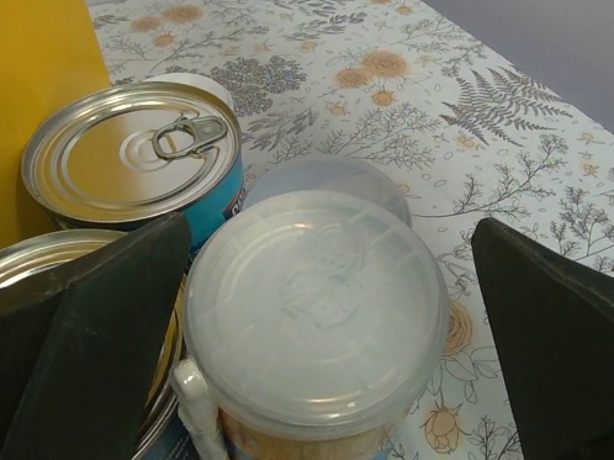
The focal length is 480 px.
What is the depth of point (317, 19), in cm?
51.1
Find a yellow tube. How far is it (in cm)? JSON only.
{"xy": [21, 56], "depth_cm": 18.6}
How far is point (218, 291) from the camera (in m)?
0.12
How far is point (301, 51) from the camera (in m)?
0.46
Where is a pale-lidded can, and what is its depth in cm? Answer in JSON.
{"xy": [133, 154], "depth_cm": 20.0}
